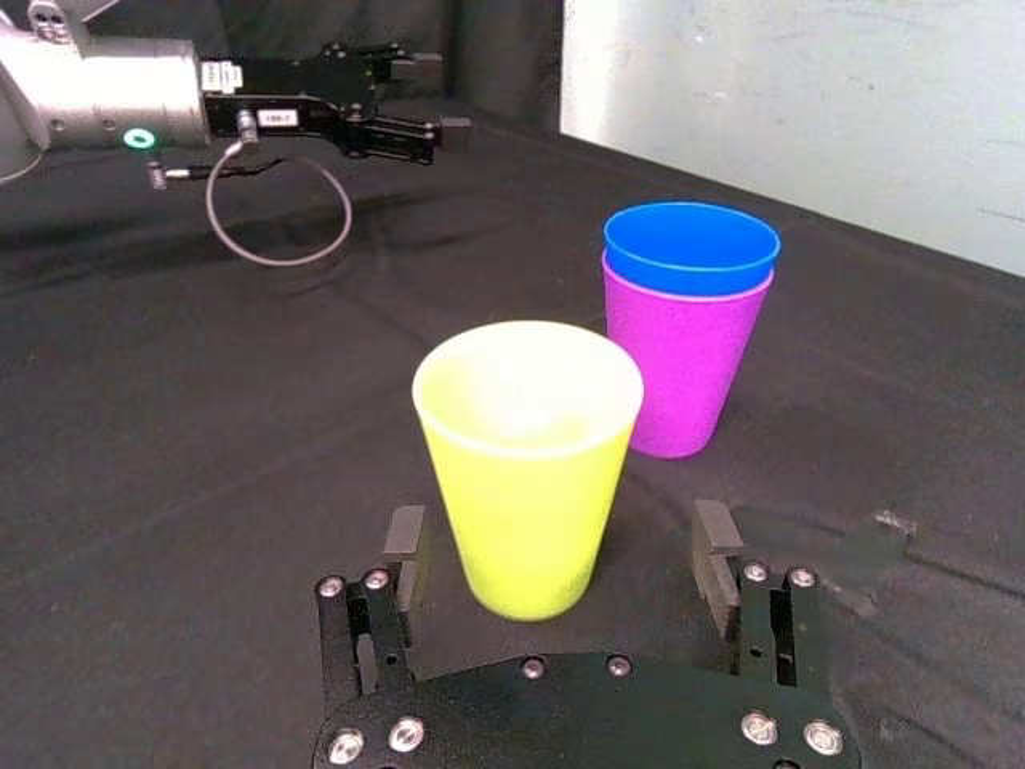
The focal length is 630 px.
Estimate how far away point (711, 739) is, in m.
0.109
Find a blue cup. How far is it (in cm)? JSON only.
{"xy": [692, 247], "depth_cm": 26.3}
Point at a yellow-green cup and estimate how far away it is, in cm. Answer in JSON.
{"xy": [527, 465], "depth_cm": 15.0}
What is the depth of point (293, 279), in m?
0.410
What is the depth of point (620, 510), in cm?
24.6
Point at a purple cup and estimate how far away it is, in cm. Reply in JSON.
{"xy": [687, 374], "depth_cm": 23.4}
